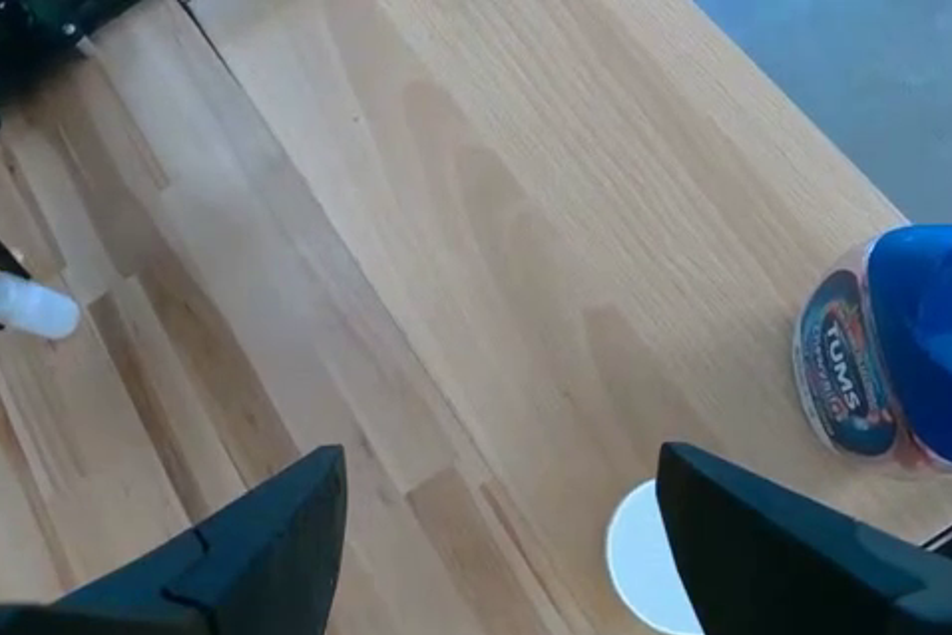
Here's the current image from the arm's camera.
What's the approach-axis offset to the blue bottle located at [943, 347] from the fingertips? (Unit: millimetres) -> about 60 millimetres
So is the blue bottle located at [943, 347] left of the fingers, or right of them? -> right
